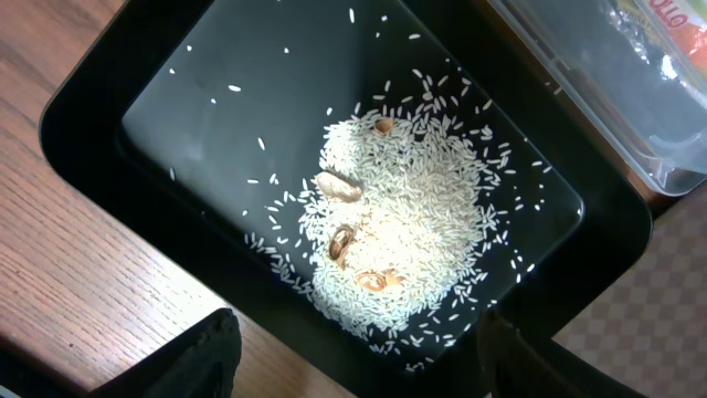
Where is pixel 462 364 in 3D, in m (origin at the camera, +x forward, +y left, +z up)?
(0.237, -0.070, -0.109)

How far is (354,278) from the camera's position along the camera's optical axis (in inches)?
8.88

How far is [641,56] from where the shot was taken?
194mm

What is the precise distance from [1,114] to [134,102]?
0.239 ft

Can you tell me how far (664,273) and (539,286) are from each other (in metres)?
0.093

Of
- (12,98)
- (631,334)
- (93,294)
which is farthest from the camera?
(631,334)

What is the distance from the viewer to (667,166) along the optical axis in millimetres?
219

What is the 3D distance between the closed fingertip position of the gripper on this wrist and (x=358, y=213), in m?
0.123

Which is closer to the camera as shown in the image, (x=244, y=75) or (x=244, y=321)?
(x=244, y=75)

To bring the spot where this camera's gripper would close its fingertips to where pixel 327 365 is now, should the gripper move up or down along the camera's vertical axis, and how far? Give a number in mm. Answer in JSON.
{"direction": "down", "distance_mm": 61}

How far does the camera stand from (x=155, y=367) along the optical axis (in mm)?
65

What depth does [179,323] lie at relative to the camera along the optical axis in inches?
9.15

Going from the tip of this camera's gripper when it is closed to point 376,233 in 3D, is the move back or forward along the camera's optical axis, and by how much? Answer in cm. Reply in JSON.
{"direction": "forward", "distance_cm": 12.4}

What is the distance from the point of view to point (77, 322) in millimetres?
227

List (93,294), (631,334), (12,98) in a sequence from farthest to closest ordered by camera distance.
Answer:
(631,334)
(93,294)
(12,98)

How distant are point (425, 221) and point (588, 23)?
0.454 ft

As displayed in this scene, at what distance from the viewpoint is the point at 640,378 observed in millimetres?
263

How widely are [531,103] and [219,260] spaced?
19.3 cm

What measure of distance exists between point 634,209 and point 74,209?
319 millimetres

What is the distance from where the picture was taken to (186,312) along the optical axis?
0.231 meters

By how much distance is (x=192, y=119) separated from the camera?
19.9 centimetres

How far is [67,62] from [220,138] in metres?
0.088

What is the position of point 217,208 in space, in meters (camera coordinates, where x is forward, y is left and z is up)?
(0.212, 0.083, -0.005)

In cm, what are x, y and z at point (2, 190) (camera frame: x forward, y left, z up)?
(20.5, 20.4, 0.5)

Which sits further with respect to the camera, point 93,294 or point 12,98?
point 93,294

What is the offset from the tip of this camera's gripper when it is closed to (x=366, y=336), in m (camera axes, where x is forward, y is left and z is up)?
(0.144, -0.007, -0.058)
